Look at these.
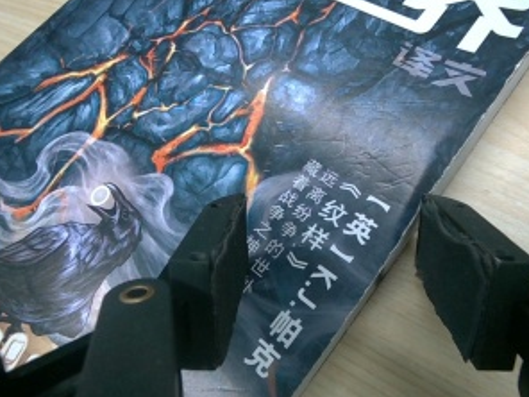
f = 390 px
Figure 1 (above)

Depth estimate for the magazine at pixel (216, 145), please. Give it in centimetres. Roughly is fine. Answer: 12
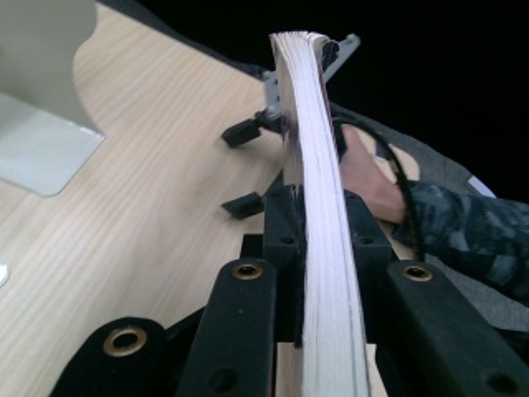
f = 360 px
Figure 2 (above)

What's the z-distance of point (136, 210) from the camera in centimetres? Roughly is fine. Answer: 33
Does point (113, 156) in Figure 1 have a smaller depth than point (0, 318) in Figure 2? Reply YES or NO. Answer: YES
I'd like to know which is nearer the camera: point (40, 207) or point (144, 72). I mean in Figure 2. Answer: point (40, 207)
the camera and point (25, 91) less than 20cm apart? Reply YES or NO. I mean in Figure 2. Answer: NO
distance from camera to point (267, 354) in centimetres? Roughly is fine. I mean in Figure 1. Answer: 9
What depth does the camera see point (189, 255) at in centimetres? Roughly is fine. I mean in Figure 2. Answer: 32
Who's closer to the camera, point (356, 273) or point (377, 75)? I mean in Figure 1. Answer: point (356, 273)
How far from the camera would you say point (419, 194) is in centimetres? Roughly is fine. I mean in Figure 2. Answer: 36
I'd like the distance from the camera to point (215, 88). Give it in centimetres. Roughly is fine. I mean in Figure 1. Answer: 14
